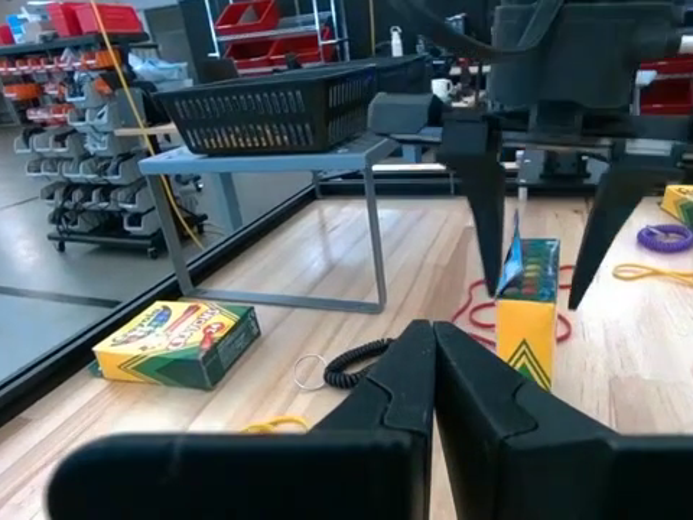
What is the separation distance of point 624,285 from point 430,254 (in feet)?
0.61

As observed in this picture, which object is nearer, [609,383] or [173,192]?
[609,383]

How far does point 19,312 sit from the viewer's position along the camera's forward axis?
241.7 centimetres

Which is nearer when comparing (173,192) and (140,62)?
(140,62)

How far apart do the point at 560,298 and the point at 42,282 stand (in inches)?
117.42

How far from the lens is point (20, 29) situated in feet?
8.57

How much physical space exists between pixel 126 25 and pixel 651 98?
3.31 meters

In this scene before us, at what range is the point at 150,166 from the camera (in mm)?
421

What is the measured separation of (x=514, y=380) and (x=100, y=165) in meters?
3.03

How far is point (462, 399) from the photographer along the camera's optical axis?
0.244ft

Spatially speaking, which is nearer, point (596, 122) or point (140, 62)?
point (596, 122)

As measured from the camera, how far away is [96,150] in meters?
2.63

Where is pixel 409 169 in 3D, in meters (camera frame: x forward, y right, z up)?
(0.739, 0.101, 0.143)

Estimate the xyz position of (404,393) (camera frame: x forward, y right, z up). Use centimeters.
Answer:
(7.0, 0.9, -2.0)

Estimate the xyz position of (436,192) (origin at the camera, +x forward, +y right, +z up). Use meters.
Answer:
(0.667, 0.131, 0.097)

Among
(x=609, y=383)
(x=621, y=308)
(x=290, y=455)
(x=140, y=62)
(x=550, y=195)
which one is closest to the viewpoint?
(x=290, y=455)

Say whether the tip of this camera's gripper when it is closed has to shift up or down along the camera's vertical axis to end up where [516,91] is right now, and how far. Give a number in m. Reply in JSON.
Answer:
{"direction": "up", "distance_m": 0.094}

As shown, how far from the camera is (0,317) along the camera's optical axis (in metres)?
2.39

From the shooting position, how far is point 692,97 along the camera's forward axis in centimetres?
302.8

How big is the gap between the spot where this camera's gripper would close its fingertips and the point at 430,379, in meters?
0.03

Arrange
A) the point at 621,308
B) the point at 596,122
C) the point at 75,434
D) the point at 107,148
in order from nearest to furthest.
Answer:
the point at 596,122 → the point at 75,434 → the point at 621,308 → the point at 107,148

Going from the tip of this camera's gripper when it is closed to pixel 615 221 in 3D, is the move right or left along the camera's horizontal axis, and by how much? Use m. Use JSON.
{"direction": "right", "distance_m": 0.103}

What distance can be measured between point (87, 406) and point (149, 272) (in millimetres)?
2462

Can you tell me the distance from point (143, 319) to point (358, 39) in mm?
4281

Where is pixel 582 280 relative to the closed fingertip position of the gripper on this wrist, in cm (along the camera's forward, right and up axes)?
(10.9, 9.4, 1.0)

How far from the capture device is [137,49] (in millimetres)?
2458

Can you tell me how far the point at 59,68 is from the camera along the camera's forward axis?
2.56 metres
